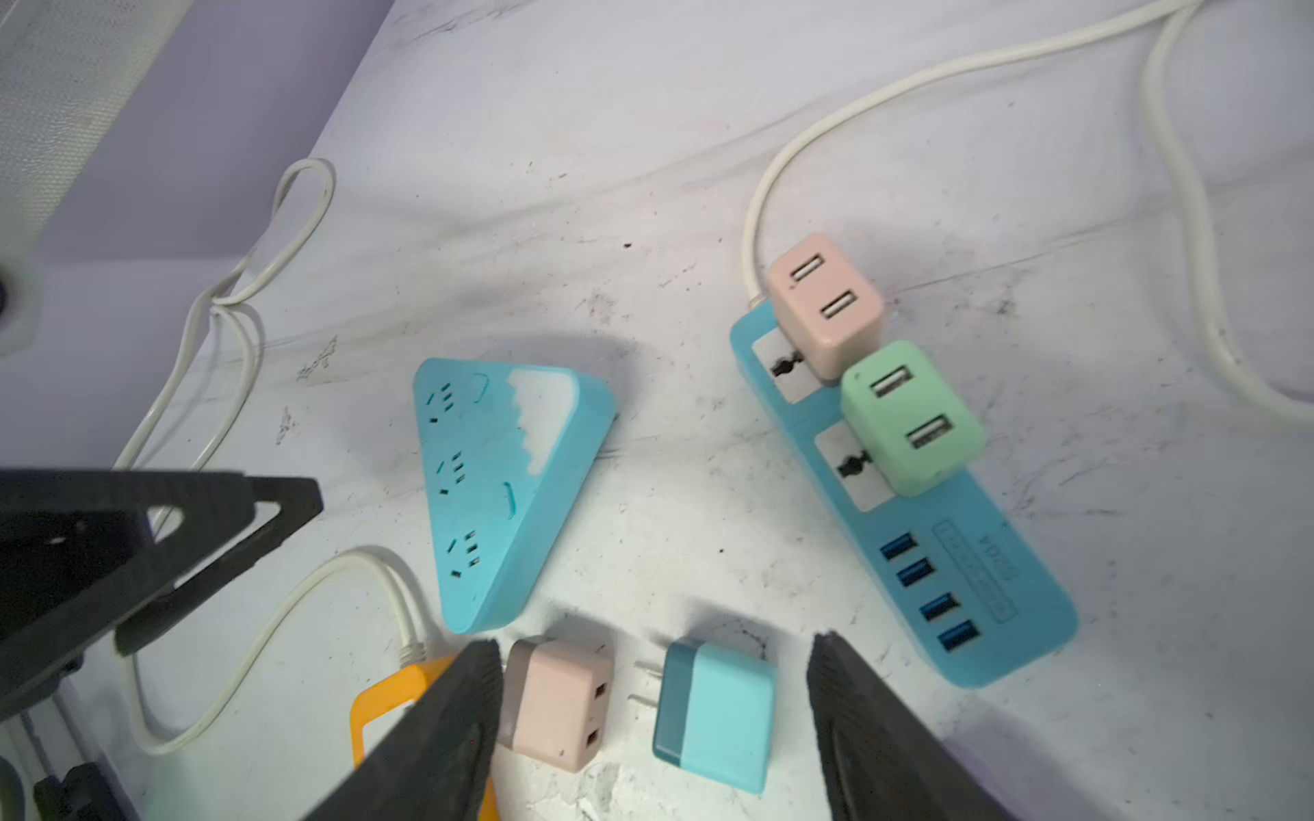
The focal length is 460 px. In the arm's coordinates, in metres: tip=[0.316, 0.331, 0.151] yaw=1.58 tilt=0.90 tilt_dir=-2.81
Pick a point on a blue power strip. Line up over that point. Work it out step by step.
Blue power strip: at (983, 605)
Spot straight below the gripper: (752, 619)
Gap right in the image ≈ 0.085 m
Gap up in the image ≈ 0.007 m
Image right, in the arm's axes = (cos(yaw), sin(yaw)) = (cos(1.58), sin(1.58)) = (-0.009, 1.000)
Image up, in the arm's axes = (-sin(yaw), cos(yaw)) = (-1.000, -0.009)
Move = gap right × image right + gap up × image up = 0.085 × (-0.009, 1.000) + 0.007 × (-1.000, -0.009) = (-0.008, 0.085) m
New position = tip + move = (0.316, 0.331) + (-0.008, 0.085) = (0.308, 0.416) m
Length of the move = √((-0.008)² + 0.085²) = 0.085 m
Lined up before the move (within 0.02 m)? 0.085 ≥ 0.02, so no
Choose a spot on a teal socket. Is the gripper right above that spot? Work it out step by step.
Teal socket: at (718, 685)
Spot straight below the gripper: (752, 619)
Gap right in the image ≈ -0.010 m
Gap up in the image ≈ -0.021 m
Image right, in the arm's axes = (cos(yaw), sin(yaw)) = (cos(1.58), sin(1.58)) = (-0.009, 1.000)
Image up, in the arm's axes = (-sin(yaw), cos(yaw)) = (-1.000, -0.009)
Move = gap right × image right + gap up × image up = -0.010 × (-0.009, 1.000) + (-0.021) × (-1.000, -0.009) = (0.021, -0.010) m
New position = tip + move = (0.316, 0.331) + (0.021, -0.010) = (0.337, 0.321) m
Length of the move = √(0.021² + (-0.010)²) = 0.023 m
Lined up (within 0.02 m)? 0.023 ≥ 0.02, so no
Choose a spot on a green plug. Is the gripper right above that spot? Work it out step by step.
Green plug: at (919, 432)
Spot straight below the gripper: (752, 619)
Gap right in the image ≈ 0.069 m
Gap up in the image ≈ 0.054 m
Image right, in the arm's axes = (cos(yaw), sin(yaw)) = (cos(1.58), sin(1.58)) = (-0.009, 1.000)
Image up, in the arm's axes = (-sin(yaw), cos(yaw)) = (-1.000, -0.009)
Move = gap right × image right + gap up × image up = 0.069 × (-0.009, 1.000) + 0.054 × (-1.000, -0.009) = (-0.055, 0.069) m
New position = tip + move = (0.316, 0.331) + (-0.055, 0.069) = (0.261, 0.400) m
Length of the move = √((-0.055)² + 0.069²) = 0.088 m
Lined up (within 0.02 m)? 0.088 ≥ 0.02, so no
